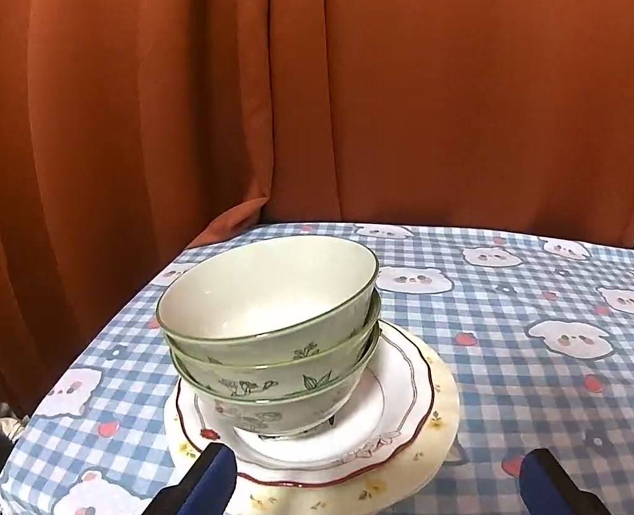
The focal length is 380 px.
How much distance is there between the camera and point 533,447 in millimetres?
231

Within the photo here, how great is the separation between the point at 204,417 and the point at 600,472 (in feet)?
0.974

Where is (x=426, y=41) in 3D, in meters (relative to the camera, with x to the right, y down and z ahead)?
(0.157, -0.363, 0.533)

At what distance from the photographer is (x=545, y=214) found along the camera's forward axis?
62.7 centimetres

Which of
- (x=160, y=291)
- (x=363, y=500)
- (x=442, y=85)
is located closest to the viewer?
(x=363, y=500)

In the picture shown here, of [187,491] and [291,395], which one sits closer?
[187,491]

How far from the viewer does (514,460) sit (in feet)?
0.728

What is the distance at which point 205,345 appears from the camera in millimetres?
164

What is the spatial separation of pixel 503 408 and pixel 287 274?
206 mm

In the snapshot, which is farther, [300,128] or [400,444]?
[300,128]

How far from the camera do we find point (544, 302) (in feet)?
1.411

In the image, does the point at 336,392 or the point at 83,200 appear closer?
the point at 336,392

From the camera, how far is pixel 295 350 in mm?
167

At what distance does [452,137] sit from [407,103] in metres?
0.095

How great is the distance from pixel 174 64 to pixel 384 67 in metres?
0.353

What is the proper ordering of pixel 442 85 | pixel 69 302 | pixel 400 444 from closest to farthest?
1. pixel 400 444
2. pixel 442 85
3. pixel 69 302

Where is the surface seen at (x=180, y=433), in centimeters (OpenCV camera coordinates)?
(-9.1, 10.6, 21.4)

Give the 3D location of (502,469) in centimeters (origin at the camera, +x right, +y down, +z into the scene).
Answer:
(13.1, 14.8, 21.7)

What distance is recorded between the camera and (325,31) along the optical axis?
21.23 inches

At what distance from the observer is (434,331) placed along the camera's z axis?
1.248 ft

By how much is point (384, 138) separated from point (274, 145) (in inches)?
7.16

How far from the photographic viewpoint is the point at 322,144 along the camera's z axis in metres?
0.628

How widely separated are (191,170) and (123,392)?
0.466 meters
